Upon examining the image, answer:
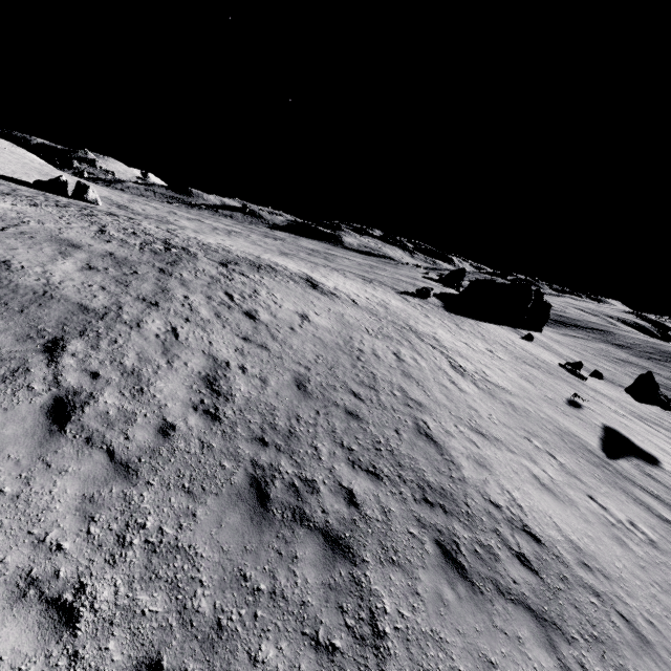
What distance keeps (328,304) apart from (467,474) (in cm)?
1290

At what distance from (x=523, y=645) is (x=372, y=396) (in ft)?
22.3

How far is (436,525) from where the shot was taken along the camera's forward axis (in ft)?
24.2

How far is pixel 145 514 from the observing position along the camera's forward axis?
5.55 meters

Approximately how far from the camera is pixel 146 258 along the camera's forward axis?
16844 millimetres

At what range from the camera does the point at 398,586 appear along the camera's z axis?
5.89m

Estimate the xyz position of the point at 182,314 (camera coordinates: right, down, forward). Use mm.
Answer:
(-5396, -760, 11867)

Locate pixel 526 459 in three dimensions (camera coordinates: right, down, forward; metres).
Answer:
(6.75, 4.38, 11.84)

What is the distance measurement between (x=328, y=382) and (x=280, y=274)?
1474cm

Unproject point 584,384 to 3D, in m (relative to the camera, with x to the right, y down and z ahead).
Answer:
(24.33, 4.76, 32.78)

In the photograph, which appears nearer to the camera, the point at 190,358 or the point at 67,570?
the point at 67,570

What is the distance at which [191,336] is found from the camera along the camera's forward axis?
10656mm

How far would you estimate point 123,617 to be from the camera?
4352 millimetres

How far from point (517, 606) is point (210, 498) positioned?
6.12m

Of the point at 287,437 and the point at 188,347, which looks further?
the point at 188,347

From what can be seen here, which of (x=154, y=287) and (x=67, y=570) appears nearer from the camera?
(x=67, y=570)

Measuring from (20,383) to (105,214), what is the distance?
2637 cm

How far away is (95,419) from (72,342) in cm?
285

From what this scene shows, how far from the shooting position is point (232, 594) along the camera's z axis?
4.97 m

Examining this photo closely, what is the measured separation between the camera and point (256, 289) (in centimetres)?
1780

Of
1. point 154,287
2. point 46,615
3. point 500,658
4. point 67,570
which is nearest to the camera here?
point 46,615

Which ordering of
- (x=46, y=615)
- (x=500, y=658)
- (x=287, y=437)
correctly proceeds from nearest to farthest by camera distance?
(x=46, y=615)
(x=500, y=658)
(x=287, y=437)

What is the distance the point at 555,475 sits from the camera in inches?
459
